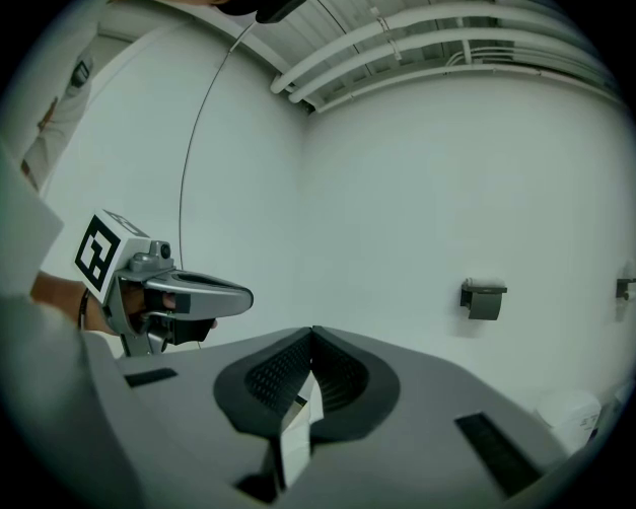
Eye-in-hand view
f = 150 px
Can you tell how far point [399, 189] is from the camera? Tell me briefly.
The camera sees point [399, 189] at a depth of 73.2 centimetres.

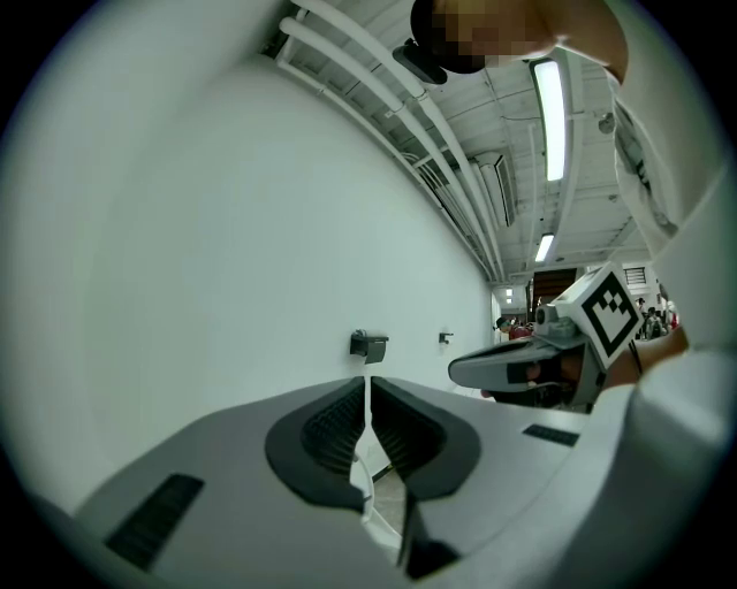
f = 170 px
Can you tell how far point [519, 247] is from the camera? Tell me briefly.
The camera sees point [519, 247] at a depth of 289.0 centimetres.

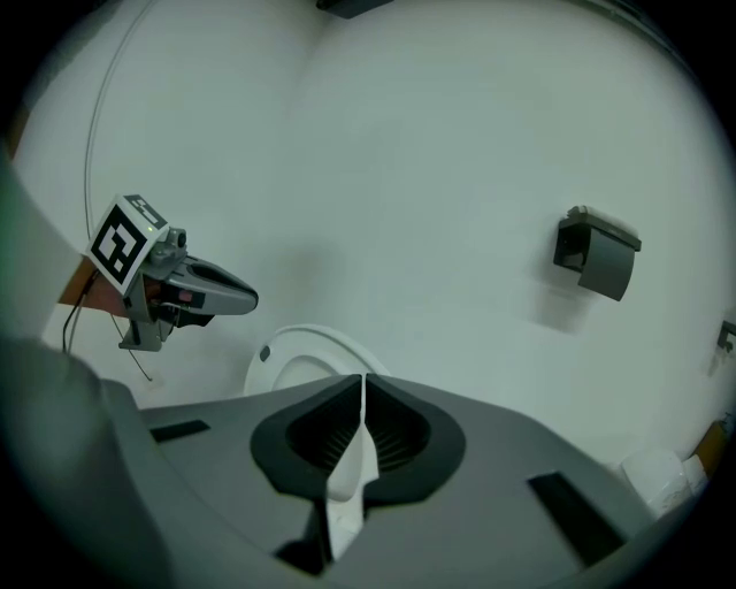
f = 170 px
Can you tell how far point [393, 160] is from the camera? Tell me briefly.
The camera sees point [393, 160] at a depth of 41.2 centimetres.

